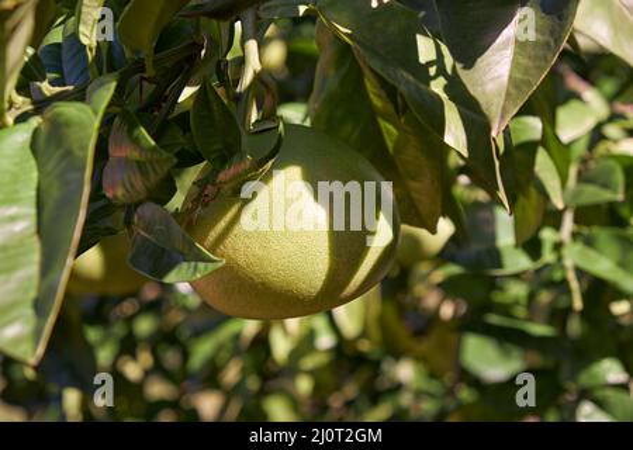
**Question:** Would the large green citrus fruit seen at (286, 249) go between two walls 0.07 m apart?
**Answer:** No.

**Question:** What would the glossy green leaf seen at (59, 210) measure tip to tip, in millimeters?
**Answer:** 125 mm.

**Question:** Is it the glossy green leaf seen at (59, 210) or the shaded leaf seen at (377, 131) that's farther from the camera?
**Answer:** The shaded leaf.

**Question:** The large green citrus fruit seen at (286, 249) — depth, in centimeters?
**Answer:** 101.8 cm.

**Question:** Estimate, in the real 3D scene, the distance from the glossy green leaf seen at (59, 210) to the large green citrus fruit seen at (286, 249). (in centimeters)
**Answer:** 22.4 cm.

